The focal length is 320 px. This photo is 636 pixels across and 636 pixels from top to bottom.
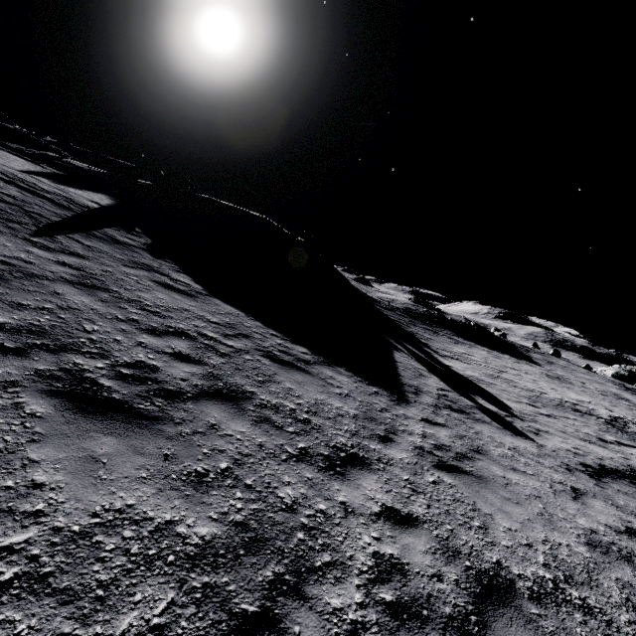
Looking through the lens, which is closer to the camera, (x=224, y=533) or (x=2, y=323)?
(x=224, y=533)

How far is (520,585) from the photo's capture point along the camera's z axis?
372cm

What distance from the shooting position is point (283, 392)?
19.8 feet

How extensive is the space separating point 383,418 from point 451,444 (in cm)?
163

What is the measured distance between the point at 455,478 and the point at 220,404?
426 centimetres

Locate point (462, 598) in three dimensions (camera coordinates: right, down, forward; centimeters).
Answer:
(148, 286, 324)

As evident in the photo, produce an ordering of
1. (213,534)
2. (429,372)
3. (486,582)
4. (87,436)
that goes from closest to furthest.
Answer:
(213,534) < (87,436) < (486,582) < (429,372)

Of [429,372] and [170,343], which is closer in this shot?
[170,343]

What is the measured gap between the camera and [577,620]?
3.54 meters

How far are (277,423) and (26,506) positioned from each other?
2.99m

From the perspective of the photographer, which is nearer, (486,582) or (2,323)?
(486,582)

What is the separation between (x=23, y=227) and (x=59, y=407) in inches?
304

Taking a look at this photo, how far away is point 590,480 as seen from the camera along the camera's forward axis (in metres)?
8.04

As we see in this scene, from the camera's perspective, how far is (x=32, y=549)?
86.1 inches

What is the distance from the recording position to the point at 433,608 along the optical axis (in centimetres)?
302

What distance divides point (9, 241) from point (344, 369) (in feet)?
27.5

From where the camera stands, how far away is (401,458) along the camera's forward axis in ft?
18.2

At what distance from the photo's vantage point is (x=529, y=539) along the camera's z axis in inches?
185

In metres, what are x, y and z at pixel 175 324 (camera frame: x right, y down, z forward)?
(-3.05, 0.14, 6.80)

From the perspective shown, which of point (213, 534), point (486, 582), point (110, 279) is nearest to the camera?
point (213, 534)

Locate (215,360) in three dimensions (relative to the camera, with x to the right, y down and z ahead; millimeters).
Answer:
(-1961, 805, 6062)

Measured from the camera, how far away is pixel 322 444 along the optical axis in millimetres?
4934

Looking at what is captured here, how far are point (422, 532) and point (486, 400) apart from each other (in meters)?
9.81
